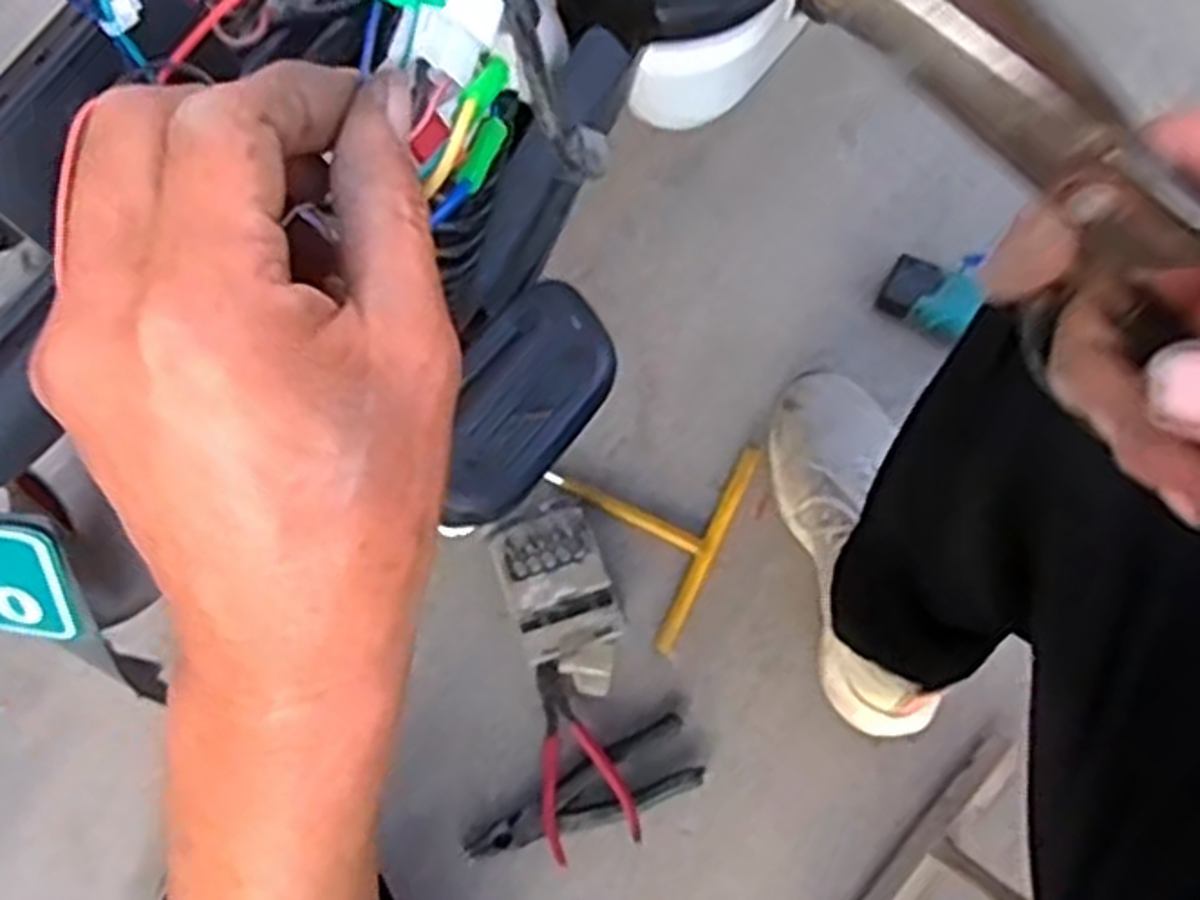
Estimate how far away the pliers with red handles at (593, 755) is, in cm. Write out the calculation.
Opposite edges: (547, 666), (565, 866)
Real span across the line of sight ≈ 15.3 cm
Apparent span = √((565 − 547)² + (866 − 666)²) = 201 px
Focal length ≈ 1090 px
Depth = focal length × real span ÷ apparent span = 1090 × 15.3 ÷ 201 = 83.0 cm
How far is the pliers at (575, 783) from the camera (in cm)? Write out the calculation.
Opposite edges: (467, 842), (679, 735)
Real span across the line of sight ≈ 18.0 cm
Apparent span = √((679 − 467)² + (842 − 735)²) = 237 px
Depth = focal length × real span ÷ apparent span = 1090 × 18.0 ÷ 237 = 82.8 cm
